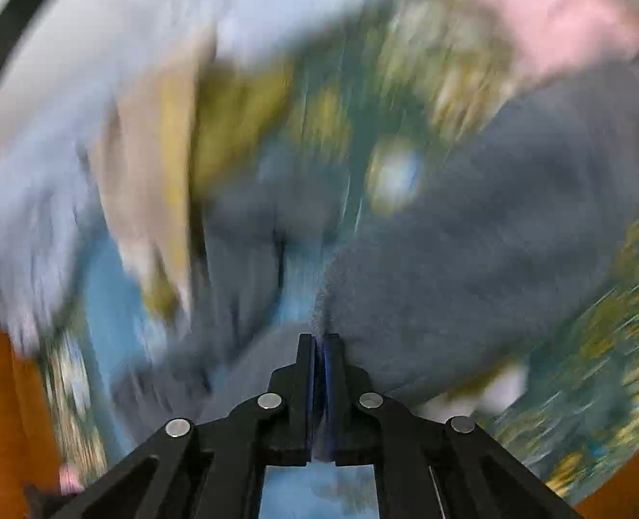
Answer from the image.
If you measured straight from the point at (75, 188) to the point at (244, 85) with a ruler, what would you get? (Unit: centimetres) Just about 46.6 cm.
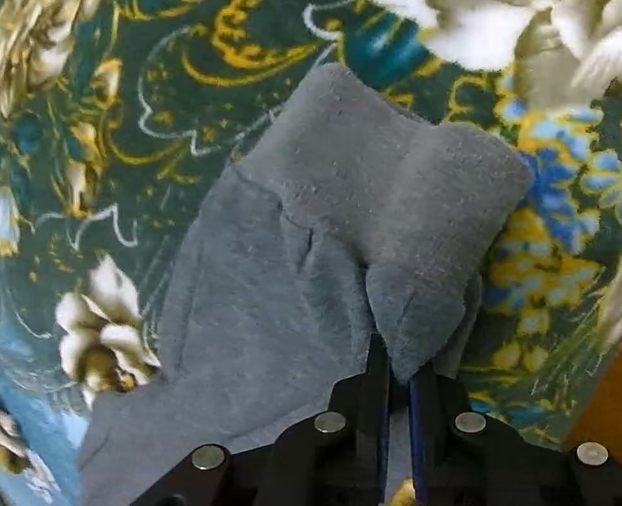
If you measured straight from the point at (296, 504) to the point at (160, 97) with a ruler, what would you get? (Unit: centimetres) Just about 20.2 cm.
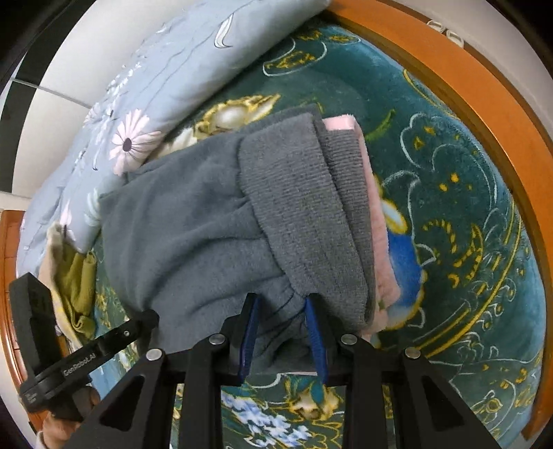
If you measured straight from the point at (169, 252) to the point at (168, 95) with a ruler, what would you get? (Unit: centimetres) Just about 27.2 cm.
